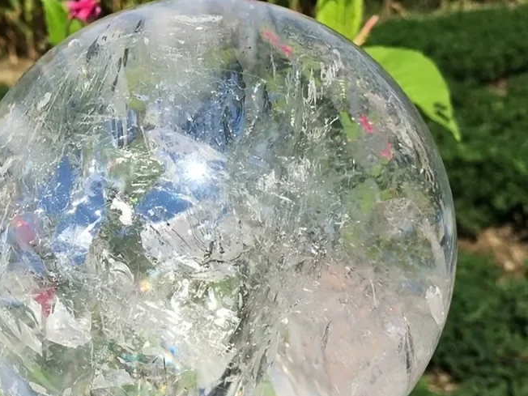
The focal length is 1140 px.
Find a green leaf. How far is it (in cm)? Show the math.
Location: (419, 83)
Edge pixels: (384, 46), (460, 139)
Span in the image = √((460 − 384)² + (139 − 46)²) = 120 px
Real span ≈ 4.7 cm
Distance = focal length × real span / span in the image = 1140 × 4.7 / 120 = 44.6 cm
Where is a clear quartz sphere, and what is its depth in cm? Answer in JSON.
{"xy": [206, 249], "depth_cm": 35.8}
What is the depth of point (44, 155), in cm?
37.6
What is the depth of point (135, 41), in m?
0.39
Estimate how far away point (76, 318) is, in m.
0.36
